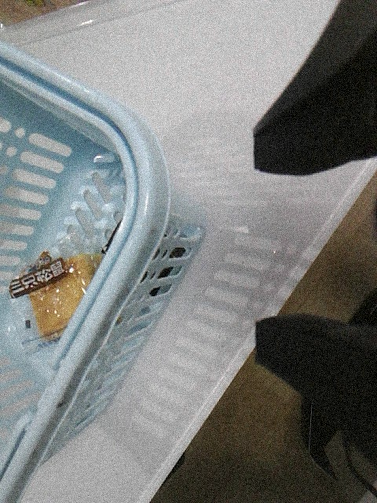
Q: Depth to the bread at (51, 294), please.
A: 37.7 centimeters
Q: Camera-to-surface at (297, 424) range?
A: 112.1 centimeters
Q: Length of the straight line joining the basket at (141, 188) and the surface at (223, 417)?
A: 116.3 centimeters
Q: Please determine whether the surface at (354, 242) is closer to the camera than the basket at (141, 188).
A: no
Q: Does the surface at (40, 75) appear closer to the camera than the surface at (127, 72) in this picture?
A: yes
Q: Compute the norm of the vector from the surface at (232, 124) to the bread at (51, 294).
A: 23.8 centimeters
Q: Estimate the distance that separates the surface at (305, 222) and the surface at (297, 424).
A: 96.2 centimeters
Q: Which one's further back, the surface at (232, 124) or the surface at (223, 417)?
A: the surface at (223, 417)
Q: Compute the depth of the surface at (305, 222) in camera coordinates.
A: 34.2 centimeters
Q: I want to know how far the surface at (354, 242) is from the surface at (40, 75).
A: 97.9 centimeters
